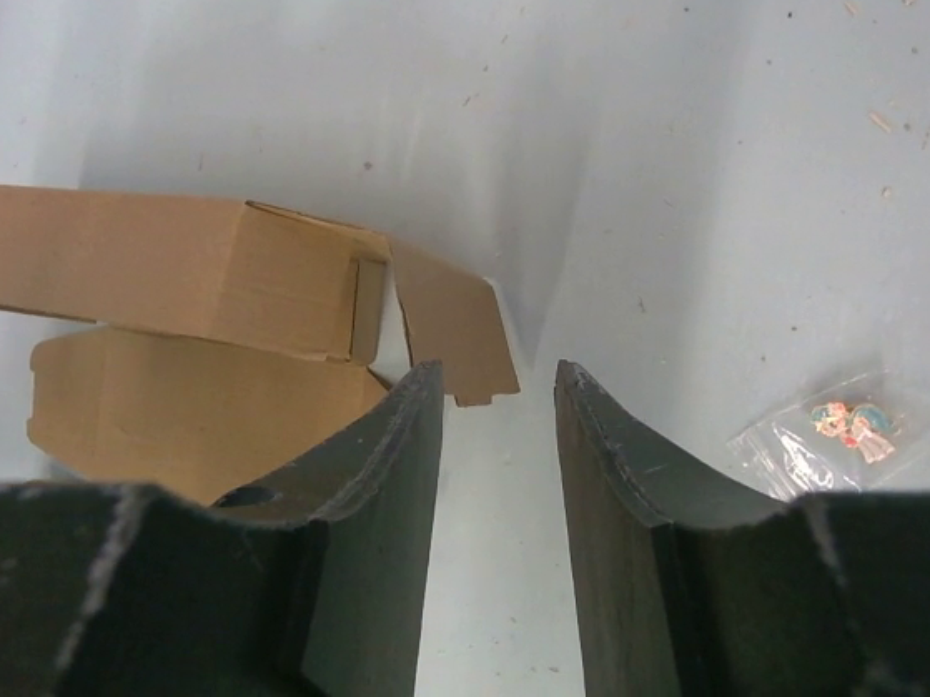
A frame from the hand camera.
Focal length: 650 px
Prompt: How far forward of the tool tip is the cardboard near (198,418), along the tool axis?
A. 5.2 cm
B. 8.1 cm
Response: B.

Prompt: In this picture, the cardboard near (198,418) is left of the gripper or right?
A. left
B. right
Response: A.

